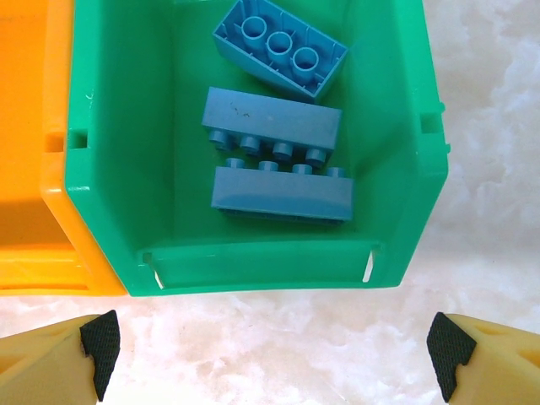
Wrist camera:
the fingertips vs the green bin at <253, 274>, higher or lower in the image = lower
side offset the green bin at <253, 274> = 0.7cm left
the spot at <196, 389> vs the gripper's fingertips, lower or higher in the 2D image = lower
